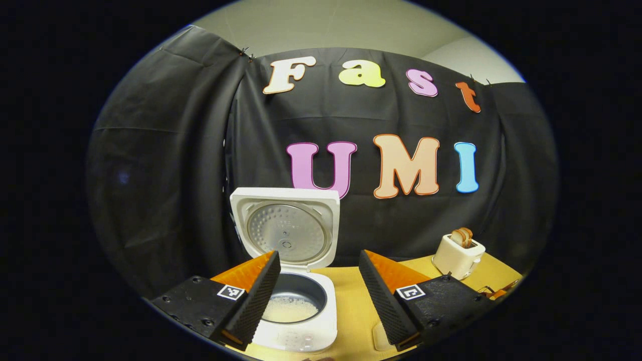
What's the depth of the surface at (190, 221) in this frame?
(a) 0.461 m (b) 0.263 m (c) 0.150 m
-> (a)
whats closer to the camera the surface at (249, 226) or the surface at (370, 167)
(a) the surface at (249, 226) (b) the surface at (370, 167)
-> (a)
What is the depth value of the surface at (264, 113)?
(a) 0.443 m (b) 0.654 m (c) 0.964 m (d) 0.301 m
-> (b)
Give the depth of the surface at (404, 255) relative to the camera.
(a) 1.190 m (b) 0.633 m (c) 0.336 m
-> (b)
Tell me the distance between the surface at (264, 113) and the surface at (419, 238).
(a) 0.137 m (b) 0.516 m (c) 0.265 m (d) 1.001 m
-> (d)
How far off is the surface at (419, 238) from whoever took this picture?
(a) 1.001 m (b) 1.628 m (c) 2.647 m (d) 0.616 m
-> (d)
